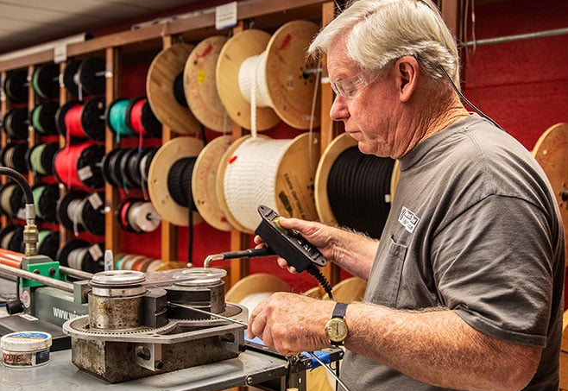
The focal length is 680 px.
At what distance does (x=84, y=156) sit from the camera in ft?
19.3

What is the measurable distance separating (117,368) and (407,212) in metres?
0.80

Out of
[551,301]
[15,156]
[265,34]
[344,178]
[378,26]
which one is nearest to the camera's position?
[551,301]

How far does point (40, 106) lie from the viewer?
6.64 metres

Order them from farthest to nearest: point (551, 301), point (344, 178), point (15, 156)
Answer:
point (15, 156), point (344, 178), point (551, 301)

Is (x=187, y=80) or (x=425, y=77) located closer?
(x=425, y=77)

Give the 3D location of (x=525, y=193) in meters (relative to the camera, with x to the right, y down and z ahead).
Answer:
(0.48, 0.00, 1.34)

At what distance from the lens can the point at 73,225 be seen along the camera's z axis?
19.8 feet

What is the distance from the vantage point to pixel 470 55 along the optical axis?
3852mm

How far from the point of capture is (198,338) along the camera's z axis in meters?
1.74

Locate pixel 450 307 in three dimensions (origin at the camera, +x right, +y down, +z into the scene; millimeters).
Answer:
(338, 229, 1365)

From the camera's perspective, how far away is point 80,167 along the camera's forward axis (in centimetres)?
586

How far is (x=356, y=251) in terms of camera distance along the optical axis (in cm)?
212

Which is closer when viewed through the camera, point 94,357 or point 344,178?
point 94,357

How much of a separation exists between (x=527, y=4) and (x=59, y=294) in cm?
285

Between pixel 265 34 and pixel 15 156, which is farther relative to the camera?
pixel 15 156

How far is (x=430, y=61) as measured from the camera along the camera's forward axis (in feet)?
5.21

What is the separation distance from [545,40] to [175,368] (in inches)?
112

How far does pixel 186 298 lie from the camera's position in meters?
1.85

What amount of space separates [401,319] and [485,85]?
9.16 feet

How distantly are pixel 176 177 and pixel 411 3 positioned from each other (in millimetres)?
3391

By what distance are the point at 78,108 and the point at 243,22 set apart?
88.5 inches

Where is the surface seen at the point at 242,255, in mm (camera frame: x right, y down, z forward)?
(-127, 184, 2095)
